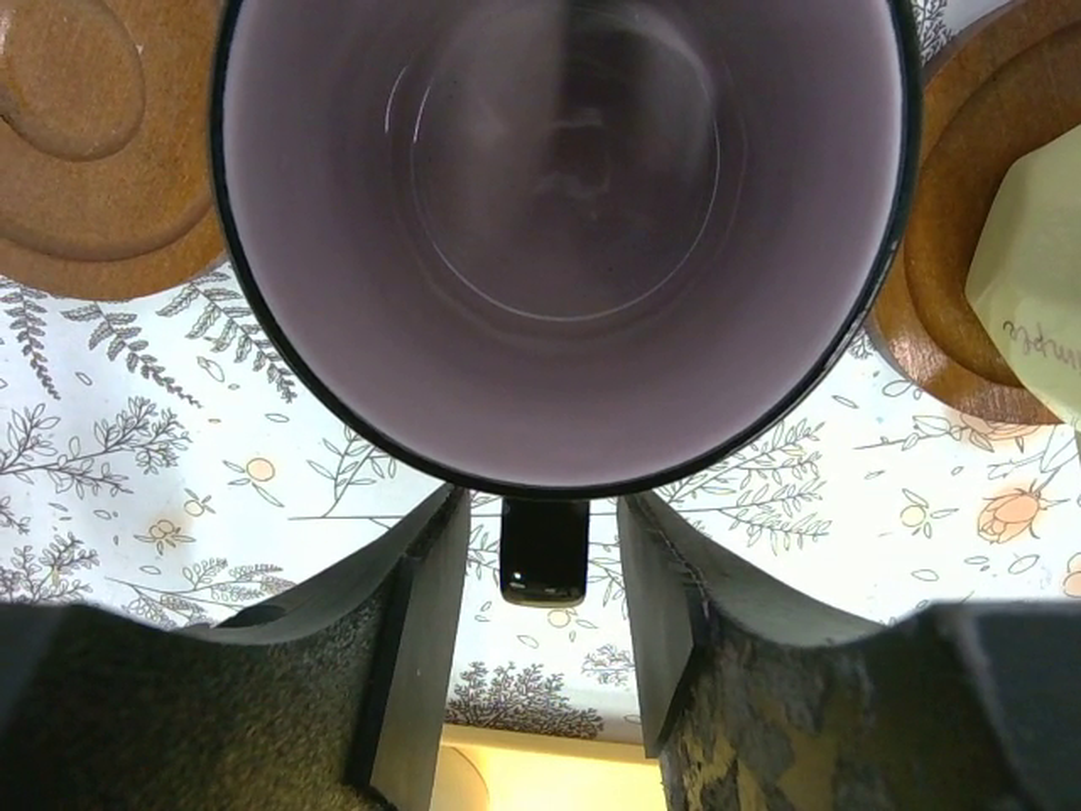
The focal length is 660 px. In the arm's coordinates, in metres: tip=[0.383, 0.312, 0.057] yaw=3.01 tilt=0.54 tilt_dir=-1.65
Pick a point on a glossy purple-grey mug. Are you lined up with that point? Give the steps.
Glossy purple-grey mug: at (561, 244)
Going straight down, the gripper lands at: (543, 495)
Error right in the picture ≈ 0.003 m
Error up in the picture ≈ 0.053 m
Picture right, in the arm's axes = (cos(yaw), sin(yaw)) = (cos(3.01), sin(3.01)) = (-0.991, 0.131)
Picture up, in the arm's axes = (-sin(yaw), cos(yaw)) = (-0.131, -0.991)
Move = error right * picture right + error up * picture up = 0.003 * (-0.991, 0.131) + 0.053 * (-0.131, -0.991) = (-0.010, -0.052) m
Target = tip + move = (0.383, 0.312) + (-0.010, -0.052) = (0.373, 0.260) m
Distance to move = sqrt((-0.010)^2 + (-0.052)^2) = 0.053 m
Lined up (within 0.02 m)? 0.053 >= 0.02, so no
